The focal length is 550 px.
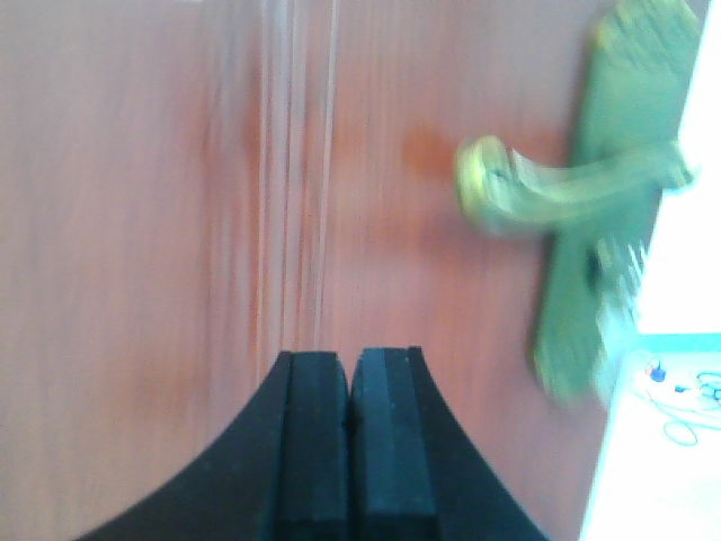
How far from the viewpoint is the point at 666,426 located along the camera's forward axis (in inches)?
75.07

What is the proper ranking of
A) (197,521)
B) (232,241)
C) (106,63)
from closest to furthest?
(197,521) → (106,63) → (232,241)

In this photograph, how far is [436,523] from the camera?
6.7cm

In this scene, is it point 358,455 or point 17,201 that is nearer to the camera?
point 358,455

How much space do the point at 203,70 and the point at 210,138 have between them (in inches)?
0.84

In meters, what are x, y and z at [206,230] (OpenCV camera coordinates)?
(-0.050, -0.006, 0.197)

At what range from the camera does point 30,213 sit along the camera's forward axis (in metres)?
0.176

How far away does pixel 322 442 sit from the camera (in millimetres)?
82

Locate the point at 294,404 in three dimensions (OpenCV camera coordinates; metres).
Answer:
(-0.009, 0.026, 0.091)

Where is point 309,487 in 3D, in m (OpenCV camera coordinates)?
(-0.005, 0.032, 0.074)

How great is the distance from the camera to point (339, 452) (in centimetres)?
8.0

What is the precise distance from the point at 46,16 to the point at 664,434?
2156 millimetres

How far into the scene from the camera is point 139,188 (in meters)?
0.185

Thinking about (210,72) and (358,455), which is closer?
(358,455)

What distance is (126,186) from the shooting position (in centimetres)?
18.3

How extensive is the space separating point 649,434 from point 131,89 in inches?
82.62

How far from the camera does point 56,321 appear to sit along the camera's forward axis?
0.192 metres

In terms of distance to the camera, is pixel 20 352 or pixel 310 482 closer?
pixel 310 482

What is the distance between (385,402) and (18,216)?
0.464 ft

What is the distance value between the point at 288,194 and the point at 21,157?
8.5cm

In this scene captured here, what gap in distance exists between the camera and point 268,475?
72 mm

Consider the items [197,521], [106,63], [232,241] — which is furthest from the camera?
[232,241]
